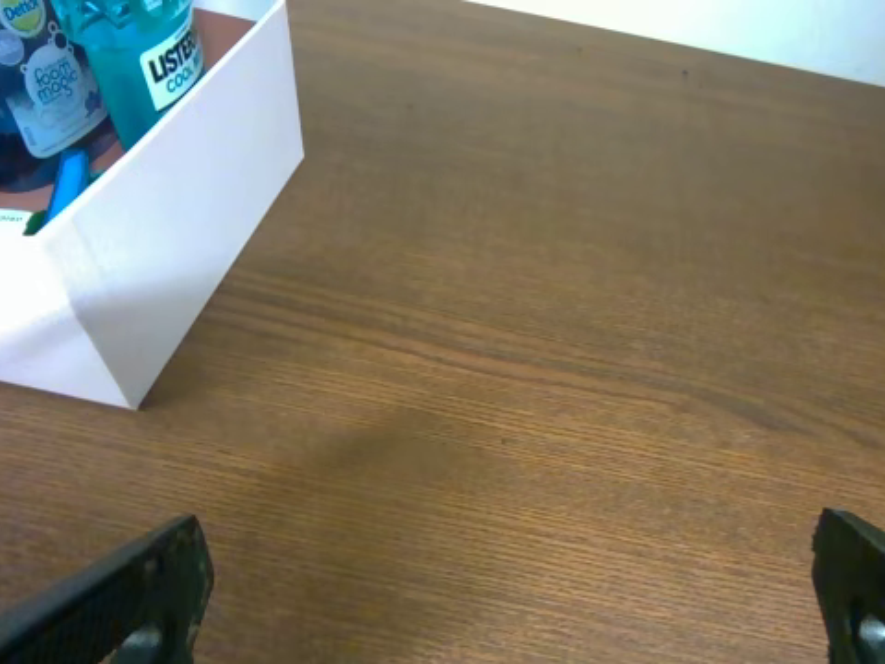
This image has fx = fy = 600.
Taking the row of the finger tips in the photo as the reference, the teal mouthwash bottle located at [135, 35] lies above it.
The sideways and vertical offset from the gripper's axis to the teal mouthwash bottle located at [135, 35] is 14.2 cm to the left and 8.0 cm up.
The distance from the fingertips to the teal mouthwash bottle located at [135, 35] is 24.7 cm.
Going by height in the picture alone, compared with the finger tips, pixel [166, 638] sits lower.
